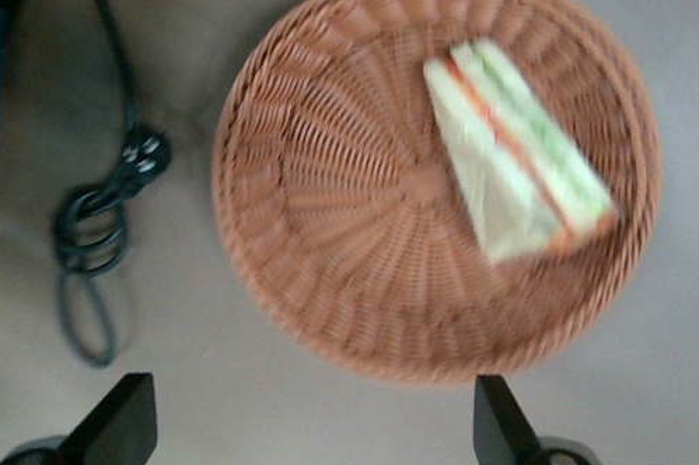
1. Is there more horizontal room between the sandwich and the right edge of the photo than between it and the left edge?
No.
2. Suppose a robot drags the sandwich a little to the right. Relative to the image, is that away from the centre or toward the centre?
Away from the centre.
